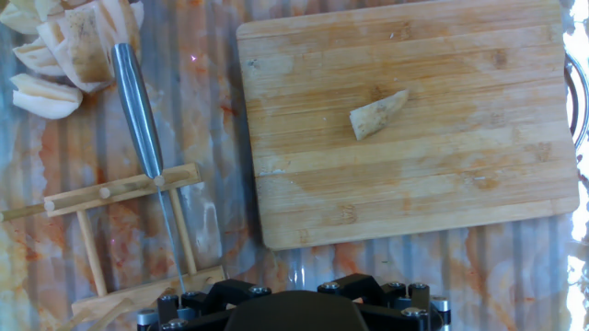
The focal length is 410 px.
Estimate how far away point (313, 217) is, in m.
0.431
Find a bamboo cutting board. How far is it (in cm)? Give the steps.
Position in the image: (442, 192)
Edges: (252, 137), (564, 99)
Apparent size = sqrt((564 - 252)**2 + (137 - 99)**2) = 314 px
True size ~ 32.9 cm
Distance = focal length * true size / apparent size = 410 * 32.9 / 314 = 43.0 cm
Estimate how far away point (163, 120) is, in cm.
44.4
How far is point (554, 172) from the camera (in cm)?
43.8
